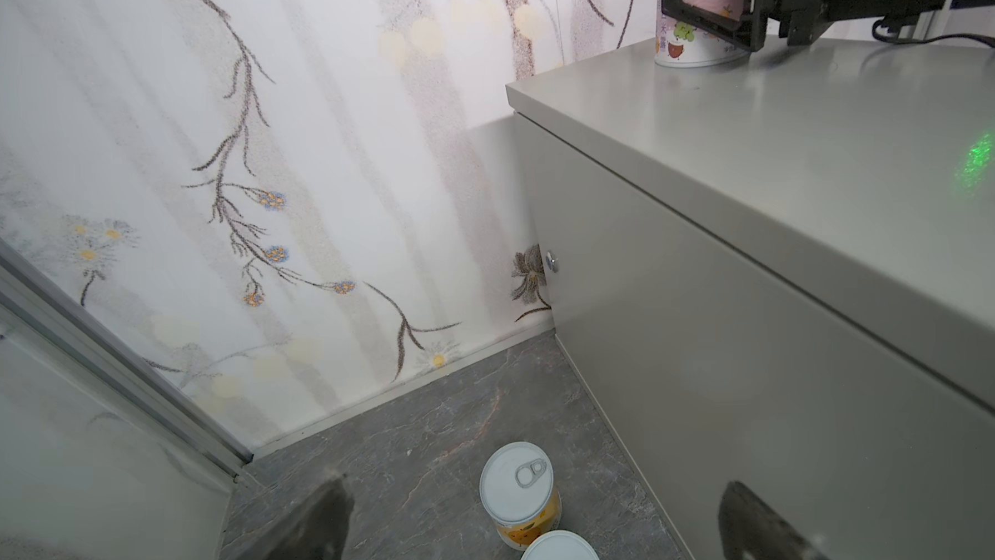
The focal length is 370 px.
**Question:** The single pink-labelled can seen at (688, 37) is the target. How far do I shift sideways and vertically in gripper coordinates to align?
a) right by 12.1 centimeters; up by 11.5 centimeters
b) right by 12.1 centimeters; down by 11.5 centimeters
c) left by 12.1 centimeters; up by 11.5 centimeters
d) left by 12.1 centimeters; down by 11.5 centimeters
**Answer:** a

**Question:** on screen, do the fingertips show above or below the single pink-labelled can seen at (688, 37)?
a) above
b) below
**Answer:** b

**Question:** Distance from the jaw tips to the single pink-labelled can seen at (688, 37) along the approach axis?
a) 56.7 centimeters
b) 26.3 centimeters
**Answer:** b

